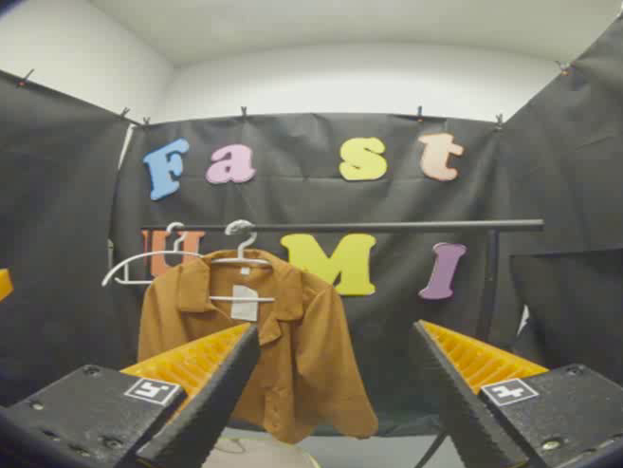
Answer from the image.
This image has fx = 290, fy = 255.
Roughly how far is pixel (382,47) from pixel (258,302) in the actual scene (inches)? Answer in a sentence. The distance is about 72.8 inches.
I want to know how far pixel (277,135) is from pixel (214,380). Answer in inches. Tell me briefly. 46.3 inches
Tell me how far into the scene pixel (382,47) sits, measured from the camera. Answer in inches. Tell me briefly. Maybe 56.1 inches.
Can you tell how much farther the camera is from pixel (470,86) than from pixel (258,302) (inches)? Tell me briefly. About 25.9 inches.
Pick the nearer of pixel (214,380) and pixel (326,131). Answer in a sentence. Pixel (214,380) is the nearer one.
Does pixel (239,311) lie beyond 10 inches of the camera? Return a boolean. true
